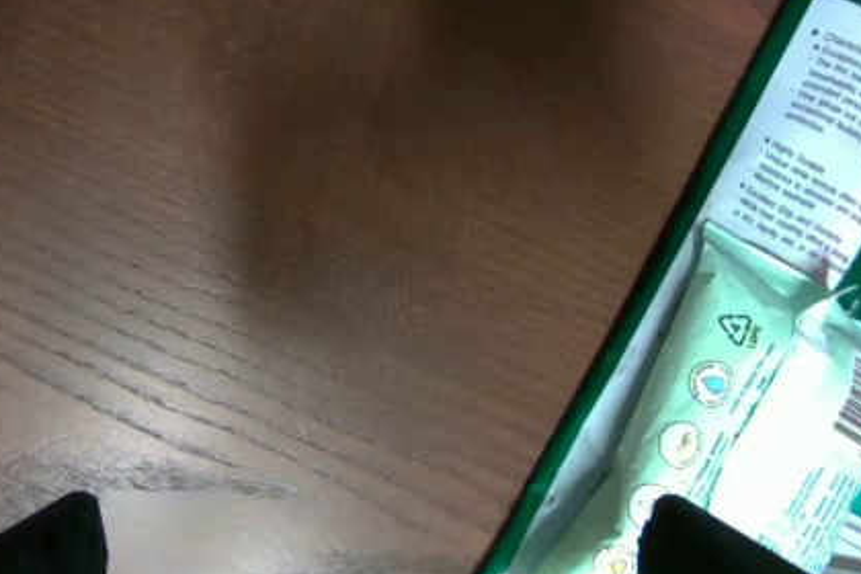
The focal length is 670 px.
Turned upside down, would this picture show the pale green wipes pack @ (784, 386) on the gripper's left?
[A] yes
[B] no
A
Sliding a ruler held flat across the picture from its bottom edge upward, which of the green package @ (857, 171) or the pale green wipes pack does the ruler reach first?
[A] the green package
[B] the pale green wipes pack
B
Ignoring the half of the frame that the green package is in, which half remains to look at, right or left?
[A] left
[B] right
A
Would a leftward sideways sweep of the gripper, in the camera's view, be the direction that could clip the pale green wipes pack?
[A] no
[B] yes
A
